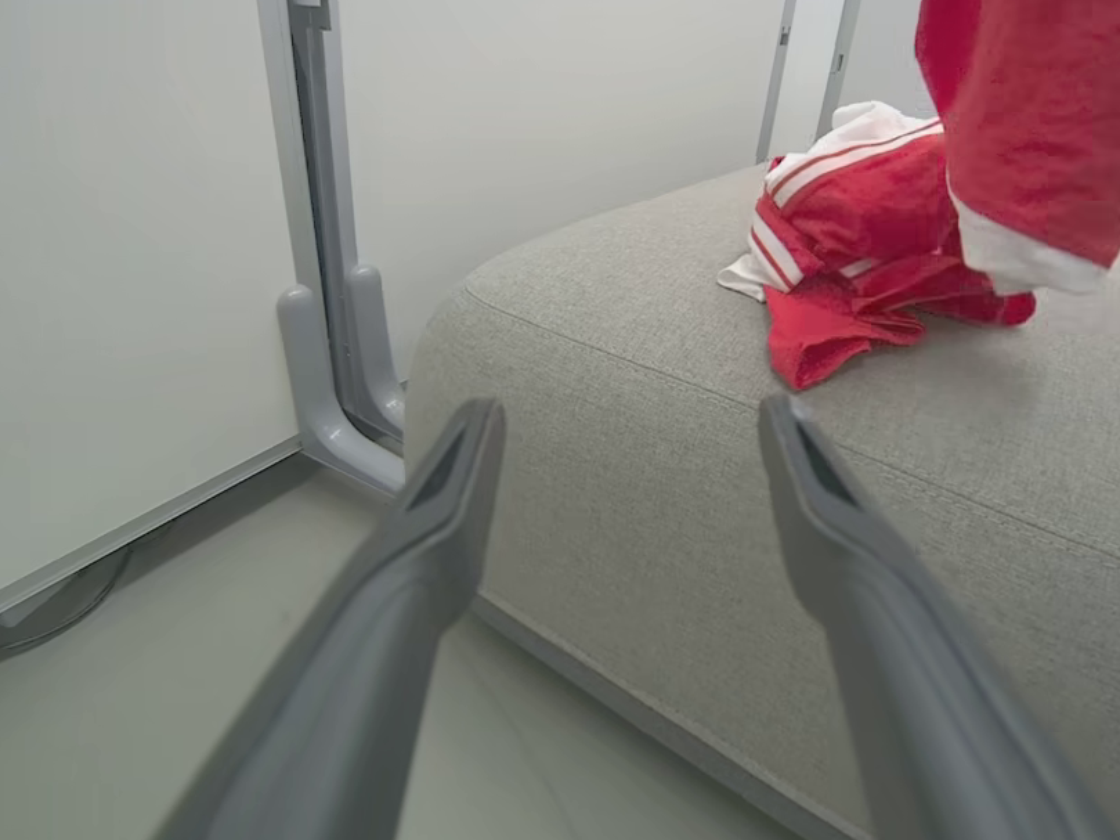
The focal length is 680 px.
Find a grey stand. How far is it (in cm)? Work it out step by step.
Location: (333, 442)
Edge pixels: (276, 310), (368, 486)
Size in the image = √((368 - 276)² + (486 - 310)²) = 199 px
Actual size ≈ 19.6 cm
Depth = focal length × actual size / size in the image = 680 × 19.6 / 199 = 67.0 cm
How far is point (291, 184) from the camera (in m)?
0.614
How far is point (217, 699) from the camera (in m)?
0.532
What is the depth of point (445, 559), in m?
0.079
